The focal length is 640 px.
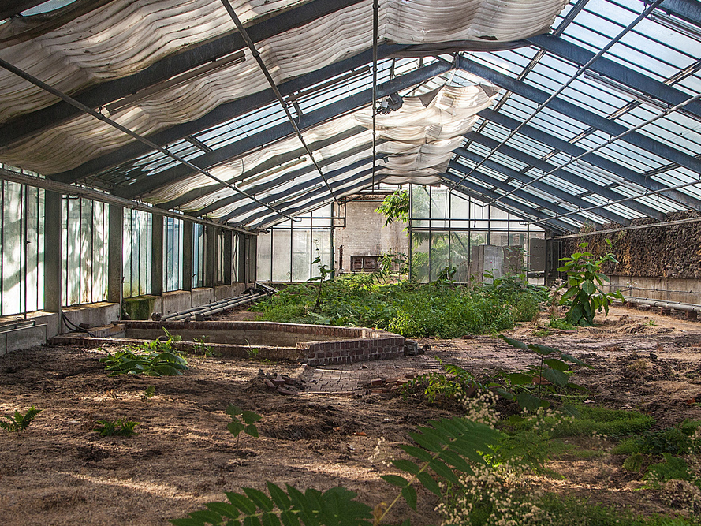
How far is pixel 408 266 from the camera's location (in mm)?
34277

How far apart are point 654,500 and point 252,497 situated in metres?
3.00

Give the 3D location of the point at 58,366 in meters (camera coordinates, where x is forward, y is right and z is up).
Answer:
(9.94, -4.43, -1.56)

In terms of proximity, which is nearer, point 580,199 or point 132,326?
point 132,326

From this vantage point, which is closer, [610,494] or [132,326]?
[610,494]

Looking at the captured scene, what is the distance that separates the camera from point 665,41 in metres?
12.4

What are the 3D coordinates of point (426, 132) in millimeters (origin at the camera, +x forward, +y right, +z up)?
(17784, 2126, 3657)

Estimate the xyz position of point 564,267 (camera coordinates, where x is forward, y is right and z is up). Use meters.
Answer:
(15.76, 5.30, -0.11)

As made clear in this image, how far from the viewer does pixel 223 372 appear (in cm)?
959

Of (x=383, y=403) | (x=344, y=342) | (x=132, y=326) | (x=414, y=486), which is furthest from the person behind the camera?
(x=132, y=326)

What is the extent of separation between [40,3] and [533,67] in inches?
504

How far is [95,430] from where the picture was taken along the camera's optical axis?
5765 mm

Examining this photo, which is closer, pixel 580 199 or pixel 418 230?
pixel 580 199

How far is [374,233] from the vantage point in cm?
3676

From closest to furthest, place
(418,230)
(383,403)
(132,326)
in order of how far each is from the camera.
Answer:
(383,403) → (132,326) → (418,230)

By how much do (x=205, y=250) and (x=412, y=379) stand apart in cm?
2076

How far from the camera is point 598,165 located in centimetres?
2243

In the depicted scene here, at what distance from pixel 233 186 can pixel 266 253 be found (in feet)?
55.9

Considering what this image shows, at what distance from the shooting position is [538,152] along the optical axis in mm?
24318

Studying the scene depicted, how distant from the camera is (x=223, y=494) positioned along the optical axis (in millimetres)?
4061

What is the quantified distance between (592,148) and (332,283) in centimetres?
1040

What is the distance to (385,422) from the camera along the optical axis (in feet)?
21.4

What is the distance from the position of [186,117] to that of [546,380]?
8444 mm
